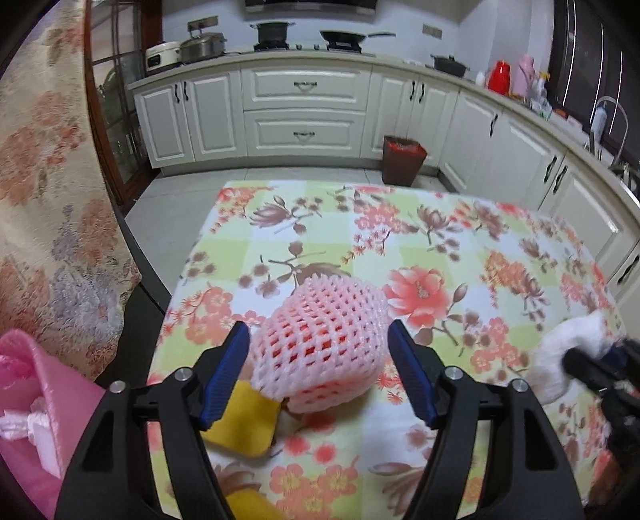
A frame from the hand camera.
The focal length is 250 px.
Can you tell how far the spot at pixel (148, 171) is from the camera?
1481 mm.

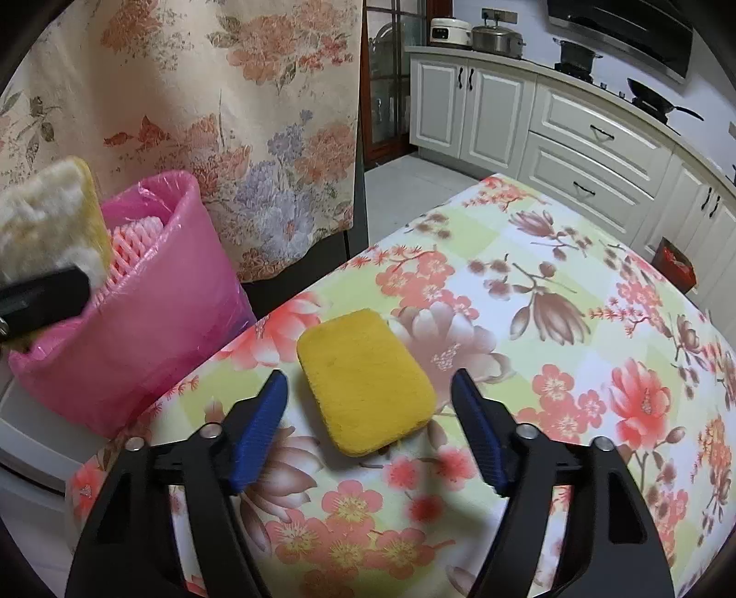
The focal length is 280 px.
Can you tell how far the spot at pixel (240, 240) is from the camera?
365 mm.

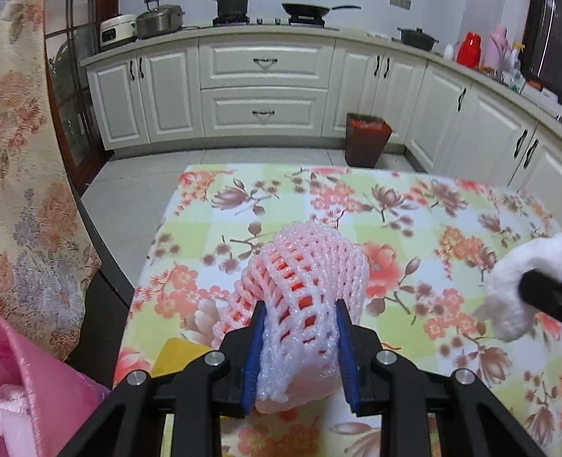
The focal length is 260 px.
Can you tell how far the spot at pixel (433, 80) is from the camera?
1178 mm.

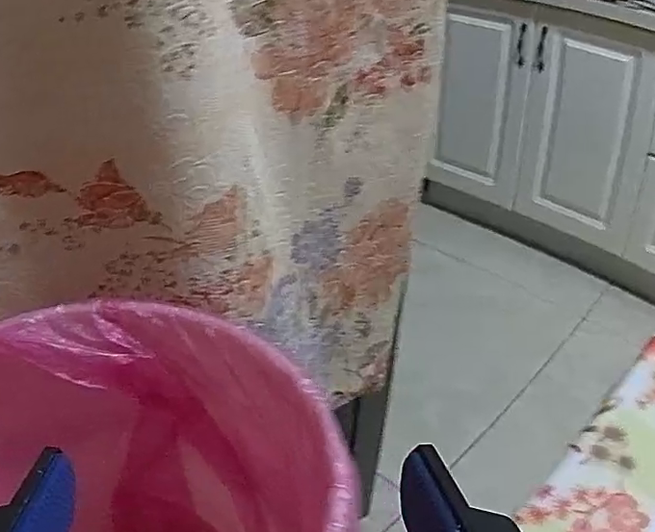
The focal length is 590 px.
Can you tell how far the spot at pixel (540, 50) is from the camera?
1529 mm.

